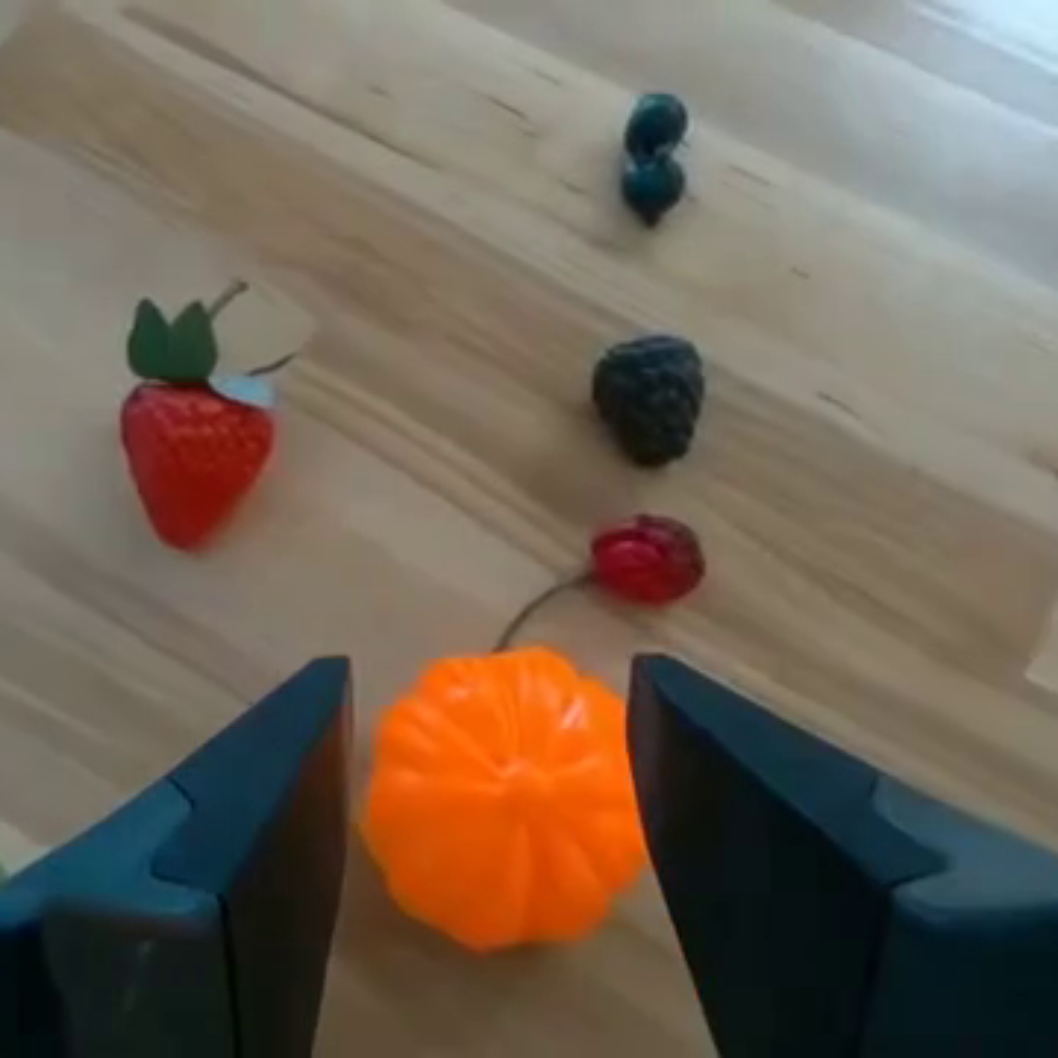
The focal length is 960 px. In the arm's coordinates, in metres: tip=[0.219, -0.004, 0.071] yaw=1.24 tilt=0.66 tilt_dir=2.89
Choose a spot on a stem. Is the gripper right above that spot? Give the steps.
Stem: at (580, 577)
Going straight down, the gripper lands at: (495, 735)
Gap right in the picture ≈ 0.019 m
Gap up in the picture ≈ 0.037 m
Picture right, in the arm's axes = (cos(yaw), sin(yaw)) = (cos(1.24), sin(1.24)) = (0.325, 0.946)
Picture up, in the arm's axes = (-sin(yaw), cos(yaw)) = (-0.946, 0.325)
Move = gap right * picture right + gap up * picture up = 0.019 * (0.325, 0.946) + 0.037 * (-0.946, 0.325) = (-0.029, 0.030) m
Target = tip + move = (0.219, -0.004) + (-0.029, 0.030) = (0.190, 0.026) m
Distance to move = sqrt((-0.029)^2 + 0.030^2) = 0.042 m
Lined up (within 0.02 m)? 0.042 >= 0.02, so no
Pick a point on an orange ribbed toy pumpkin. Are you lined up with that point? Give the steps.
Orange ribbed toy pumpkin: at (501, 827)
Going straight down, the gripper lands at: (495, 735)
Gap right in the picture ≈ 0.000 m
Gap up in the picture ≈ -0.014 m
Picture right, in the arm's axes = (cos(yaw), sin(yaw)) = (cos(1.24), sin(1.24)) = (0.325, 0.946)
Picture up, in the arm's axes = (-sin(yaw), cos(yaw)) = (-0.946, 0.325)
Move = gap right * picture right + gap up * picture up = 0.000 * (0.325, 0.946) + (-0.014) * (-0.946, 0.325) = (0.013, -0.005) m
Target = tip + move = (0.219, -0.004) + (0.013, -0.005) = (0.232, -0.009) m
Distance to move = sqrt(0.013^2 + (-0.005)^2) = 0.014 m
Lined up (within 0.02 m)? 0.014 < 0.02, so yes
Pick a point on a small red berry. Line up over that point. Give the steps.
Small red berry: at (645, 553)
Going straight down, the gripper lands at: (495, 735)
Gap right in the picture ≈ 0.030 m
Gap up in the picture ≈ 0.038 m
Picture right, in the arm's axes = (cos(yaw), sin(yaw)) = (cos(1.24), sin(1.24)) = (0.325, 0.946)
Picture up, in the arm's axes = (-sin(yaw), cos(yaw)) = (-0.946, 0.325)
Move = gap right * picture right + gap up * picture up = 0.030 * (0.325, 0.946) + 0.038 * (-0.946, 0.325) = (-0.026, 0.041) m
Target = tip + move = (0.219, -0.004) + (-0.026, 0.041) = (0.193, 0.037) m
Distance to move = sqrt((-0.026)^2 + 0.041^2) = 0.049 m
Already lined up (within 0.02 m)? 0.049 >= 0.02, so no
